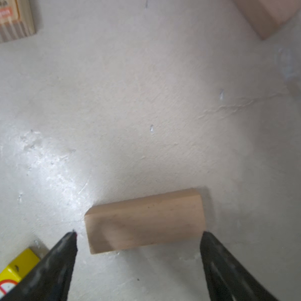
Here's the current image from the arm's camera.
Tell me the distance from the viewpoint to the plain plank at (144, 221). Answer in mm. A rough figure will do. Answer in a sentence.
The camera sees the plain plank at (144, 221) at a depth of 110 mm.

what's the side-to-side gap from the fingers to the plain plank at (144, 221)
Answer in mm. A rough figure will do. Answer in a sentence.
To be in line with the plain plank at (144, 221), the fingertips should slide 5 mm to the right.

